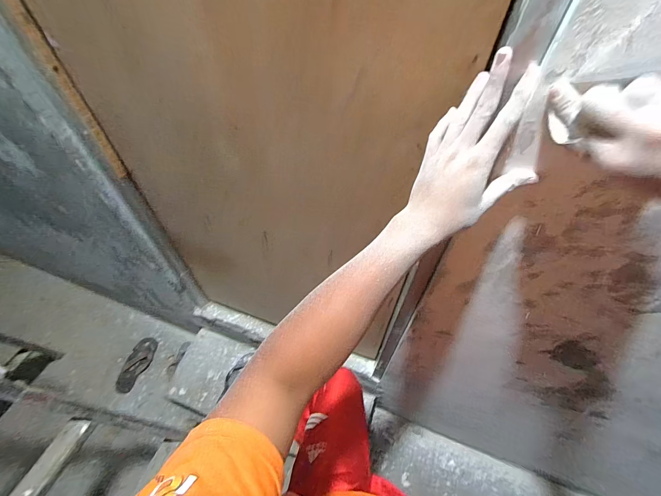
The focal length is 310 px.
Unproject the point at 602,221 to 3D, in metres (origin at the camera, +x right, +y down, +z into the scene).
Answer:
(0.310, -0.030, 0.353)

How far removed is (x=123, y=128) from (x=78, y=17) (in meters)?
0.23

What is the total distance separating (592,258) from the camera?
392 mm

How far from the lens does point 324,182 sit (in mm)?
567

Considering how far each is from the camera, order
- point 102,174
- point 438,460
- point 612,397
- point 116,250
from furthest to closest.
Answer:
1. point 438,460
2. point 116,250
3. point 102,174
4. point 612,397

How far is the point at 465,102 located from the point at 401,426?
4.383 feet

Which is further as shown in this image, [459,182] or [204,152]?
[204,152]

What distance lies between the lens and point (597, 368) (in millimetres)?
553

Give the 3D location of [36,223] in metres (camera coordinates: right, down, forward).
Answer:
(-1.019, -0.086, 1.075)

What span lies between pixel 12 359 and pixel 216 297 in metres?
0.91

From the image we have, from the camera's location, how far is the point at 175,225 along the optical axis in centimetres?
93.1

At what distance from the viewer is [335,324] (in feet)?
1.10

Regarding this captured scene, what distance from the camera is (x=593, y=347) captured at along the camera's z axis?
1.684 ft

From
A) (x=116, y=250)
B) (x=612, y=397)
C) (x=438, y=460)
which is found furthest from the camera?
(x=438, y=460)

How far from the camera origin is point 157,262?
1.02 m

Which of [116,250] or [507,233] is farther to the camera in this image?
[116,250]

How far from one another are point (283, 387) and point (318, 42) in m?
0.42

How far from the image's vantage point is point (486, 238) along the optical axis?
444 millimetres

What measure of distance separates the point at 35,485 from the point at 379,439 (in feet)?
3.57

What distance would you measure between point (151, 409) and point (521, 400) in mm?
1422

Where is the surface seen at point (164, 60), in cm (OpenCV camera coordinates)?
(-27.4, -30.9, 51.2)

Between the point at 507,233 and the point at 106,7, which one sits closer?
the point at 507,233

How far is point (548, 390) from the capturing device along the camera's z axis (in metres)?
0.67
